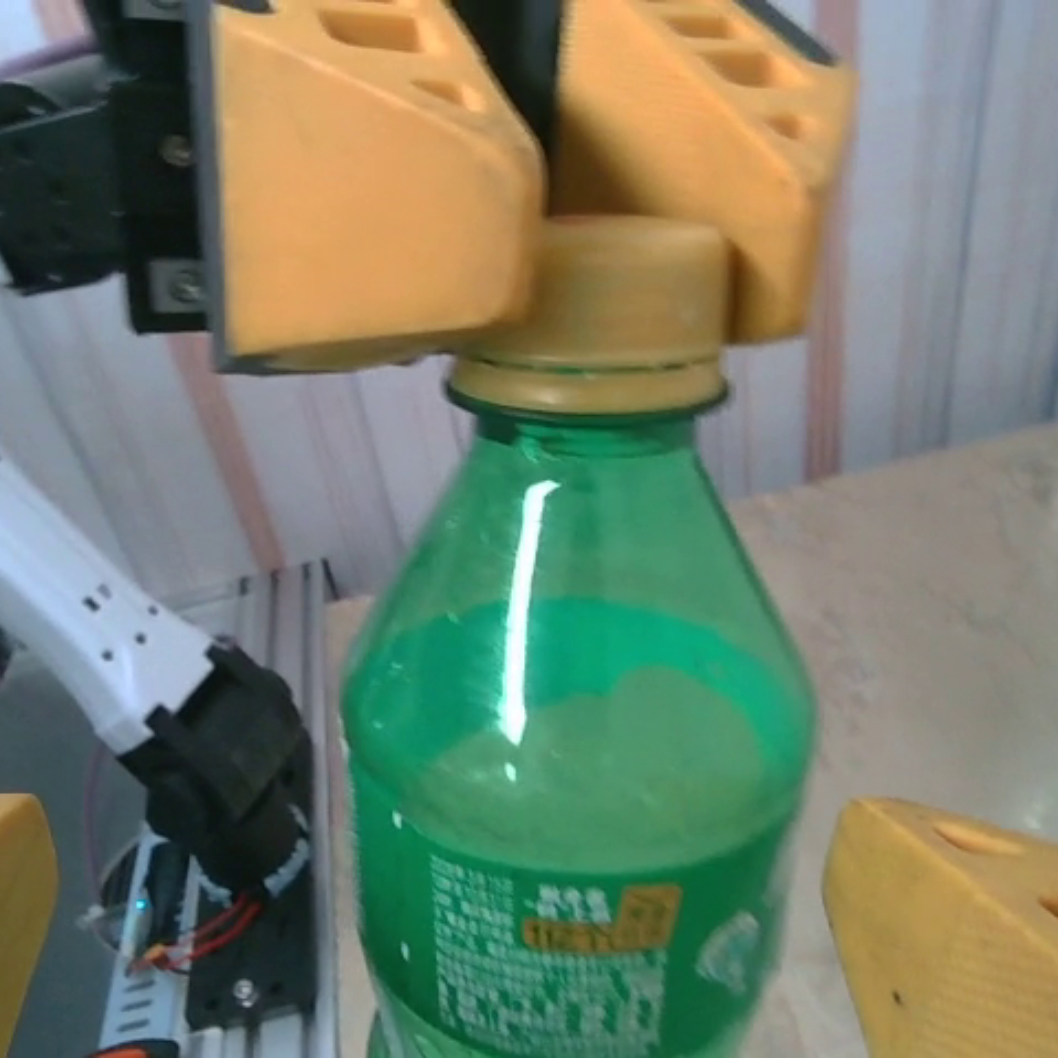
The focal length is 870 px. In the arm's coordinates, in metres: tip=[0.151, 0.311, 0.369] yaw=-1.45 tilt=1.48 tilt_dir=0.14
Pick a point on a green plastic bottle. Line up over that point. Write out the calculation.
Green plastic bottle: at (580, 816)
Going straight down, the gripper lands at: (452, 886)
Error right in the image ≈ 0.015 m
Error up in the image ≈ 0.001 m
Image right, in the arm's axes = (cos(yaw), sin(yaw)) = (cos(-1.45), sin(-1.45)) = (0.121, -0.993)
Image up, in the arm's axes = (-sin(yaw), cos(yaw)) = (0.993, 0.121)
Move = error right × image right + error up × image up = 0.015 × (0.121, -0.993) + 0.001 × (0.993, 0.121) = (0.003, -0.015) m
Target = tip + move = (0.151, 0.311) + (0.003, -0.015) = (0.154, 0.296) m
Length of the move = √(0.003² + (-0.015)²) = 0.015 m
Lined up to begin with (within 0.02 m)? 0.015 < 0.02, so yes
